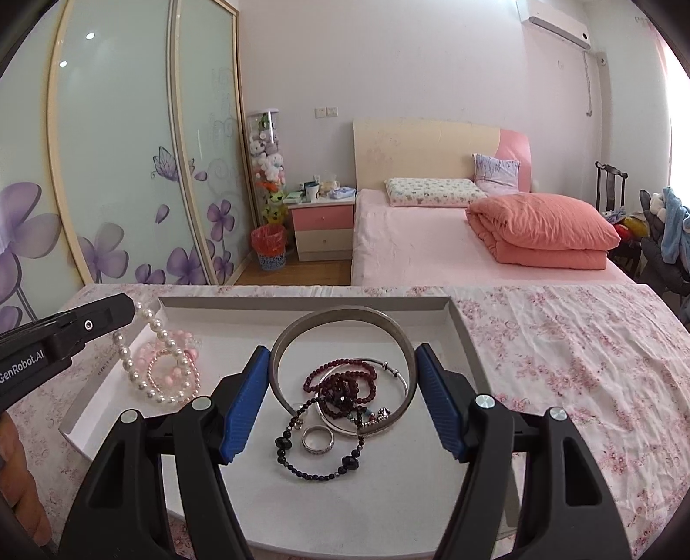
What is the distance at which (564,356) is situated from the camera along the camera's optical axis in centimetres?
18.9

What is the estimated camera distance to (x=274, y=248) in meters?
1.865

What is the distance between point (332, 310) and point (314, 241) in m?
1.832

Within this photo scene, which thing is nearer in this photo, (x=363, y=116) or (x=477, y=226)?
(x=477, y=226)

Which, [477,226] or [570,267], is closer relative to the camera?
[570,267]

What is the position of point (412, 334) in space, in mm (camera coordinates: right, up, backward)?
(62, -51, -241)

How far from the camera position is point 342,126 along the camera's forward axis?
1830 mm

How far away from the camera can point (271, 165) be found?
1.813 metres

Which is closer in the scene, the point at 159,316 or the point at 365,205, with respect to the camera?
the point at 159,316

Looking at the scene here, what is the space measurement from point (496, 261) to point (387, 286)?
50.7 cm

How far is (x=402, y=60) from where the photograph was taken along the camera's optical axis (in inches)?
59.44

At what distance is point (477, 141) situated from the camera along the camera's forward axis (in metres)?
1.722

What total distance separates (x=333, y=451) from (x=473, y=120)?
2.324m

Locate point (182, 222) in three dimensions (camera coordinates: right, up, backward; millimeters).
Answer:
(-895, 319, -1266)

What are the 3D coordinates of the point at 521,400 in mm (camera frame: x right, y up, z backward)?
(141, -96, -164)

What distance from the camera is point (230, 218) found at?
177.9 cm

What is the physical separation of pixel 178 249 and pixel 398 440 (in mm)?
1454

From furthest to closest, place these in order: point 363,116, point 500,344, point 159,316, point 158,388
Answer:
point 363,116 → point 159,316 → point 500,344 → point 158,388

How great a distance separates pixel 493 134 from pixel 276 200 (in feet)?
5.952

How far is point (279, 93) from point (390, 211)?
1337 millimetres

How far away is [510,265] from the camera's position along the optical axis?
3.128 feet

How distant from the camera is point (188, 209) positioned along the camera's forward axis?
1304 millimetres

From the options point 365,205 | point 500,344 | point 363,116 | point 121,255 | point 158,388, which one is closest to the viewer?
point 158,388
